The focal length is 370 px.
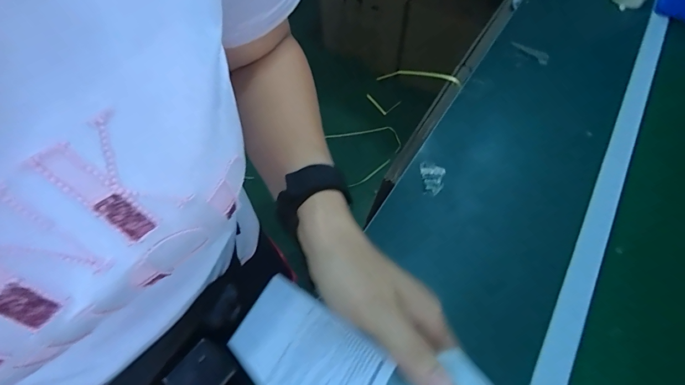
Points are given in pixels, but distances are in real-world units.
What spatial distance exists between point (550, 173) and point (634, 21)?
521 mm

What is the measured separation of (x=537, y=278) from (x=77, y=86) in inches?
23.67

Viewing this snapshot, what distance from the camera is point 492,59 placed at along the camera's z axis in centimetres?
89.3

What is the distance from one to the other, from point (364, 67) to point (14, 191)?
5.612 feet

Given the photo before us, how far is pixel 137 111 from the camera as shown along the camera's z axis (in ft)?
0.507

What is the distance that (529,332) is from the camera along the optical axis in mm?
513

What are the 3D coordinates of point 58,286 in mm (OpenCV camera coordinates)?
(-121, 40, 158)

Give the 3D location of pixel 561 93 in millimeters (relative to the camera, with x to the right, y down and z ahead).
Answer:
(493, -222, 837)

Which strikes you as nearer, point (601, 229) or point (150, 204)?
point (150, 204)

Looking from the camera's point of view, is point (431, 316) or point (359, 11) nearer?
point (431, 316)

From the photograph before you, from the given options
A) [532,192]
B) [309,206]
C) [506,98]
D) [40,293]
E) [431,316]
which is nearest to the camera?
[40,293]

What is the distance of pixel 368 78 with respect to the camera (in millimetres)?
1732

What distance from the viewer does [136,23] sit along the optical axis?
14.8 centimetres

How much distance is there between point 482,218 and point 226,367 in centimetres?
48.2

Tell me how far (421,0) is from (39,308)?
160.5 cm

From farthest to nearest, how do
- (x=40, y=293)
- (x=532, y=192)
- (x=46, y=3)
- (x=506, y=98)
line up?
(x=506, y=98) > (x=532, y=192) > (x=40, y=293) > (x=46, y=3)

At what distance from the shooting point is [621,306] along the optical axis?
735 millimetres

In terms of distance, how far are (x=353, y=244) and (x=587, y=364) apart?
706mm

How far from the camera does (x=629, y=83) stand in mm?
780

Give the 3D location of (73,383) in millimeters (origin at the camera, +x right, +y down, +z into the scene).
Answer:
(-195, 139, 270)

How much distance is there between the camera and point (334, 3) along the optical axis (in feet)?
5.562

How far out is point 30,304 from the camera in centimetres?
15.1

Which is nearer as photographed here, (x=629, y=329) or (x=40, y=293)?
(x=40, y=293)
